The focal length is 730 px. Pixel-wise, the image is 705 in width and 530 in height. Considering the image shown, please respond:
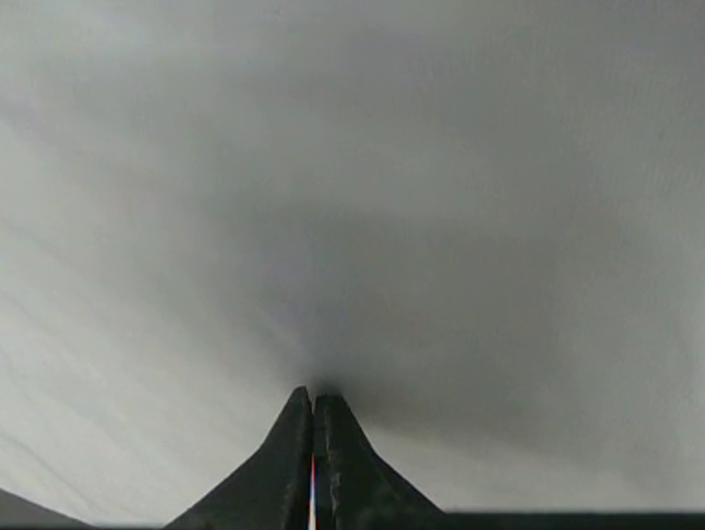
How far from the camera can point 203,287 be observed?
144 mm

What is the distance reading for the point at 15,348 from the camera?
0.202 m

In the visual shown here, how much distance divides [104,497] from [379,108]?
199 mm

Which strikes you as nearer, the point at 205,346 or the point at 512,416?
the point at 512,416

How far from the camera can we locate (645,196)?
9.1 cm

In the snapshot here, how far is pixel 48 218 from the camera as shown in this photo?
15.4cm

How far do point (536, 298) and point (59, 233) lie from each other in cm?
10.2

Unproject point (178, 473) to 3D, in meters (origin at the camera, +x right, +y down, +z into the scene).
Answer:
(-0.051, 0.060, 0.205)

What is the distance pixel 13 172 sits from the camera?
0.149m

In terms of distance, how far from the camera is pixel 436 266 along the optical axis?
11.4 cm

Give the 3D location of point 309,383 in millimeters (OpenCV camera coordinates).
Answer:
(-9, 24, 148)

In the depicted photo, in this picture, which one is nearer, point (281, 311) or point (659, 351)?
point (659, 351)

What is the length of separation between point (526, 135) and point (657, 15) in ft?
0.068

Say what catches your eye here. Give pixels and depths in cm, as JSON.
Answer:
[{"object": "white cloth", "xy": [519, 198], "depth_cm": 9.9}]

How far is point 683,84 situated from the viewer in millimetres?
81

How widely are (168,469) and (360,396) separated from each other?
0.299ft

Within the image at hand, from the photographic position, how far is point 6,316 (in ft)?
0.628

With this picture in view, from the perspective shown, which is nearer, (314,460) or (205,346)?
(314,460)
